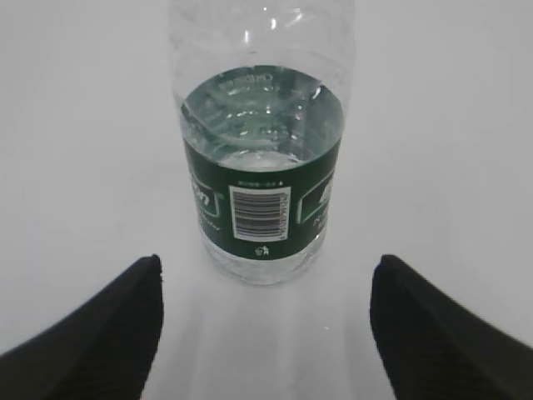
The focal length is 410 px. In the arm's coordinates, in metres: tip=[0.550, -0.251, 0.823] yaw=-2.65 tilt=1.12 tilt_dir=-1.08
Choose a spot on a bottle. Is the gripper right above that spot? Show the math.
Bottle: at (226, 46)
Going straight down, the gripper lands at: (261, 347)
Offset right in the picture ≈ -0.027 m
Offset up in the picture ≈ 0.253 m
Picture right, in the arm's axes = (cos(yaw), sin(yaw)) = (cos(-2.65), sin(-2.65)) = (-0.882, -0.472)
Picture up, in the arm's axes = (-sin(yaw), cos(yaw)) = (0.472, -0.882)
Move = offset right × picture right + offset up × picture up = -0.027 × (-0.882, -0.472) + 0.253 × (0.472, -0.882) = (0.143, -0.210) m
Goal = tip + move = (0.550, -0.251) + (0.143, -0.210) = (0.693, -0.461) m
Length of the move = √(0.143² + (-0.210)²) = 0.254 m
Lined up (within 0.02 m)? 0.254 ≥ 0.02, so no
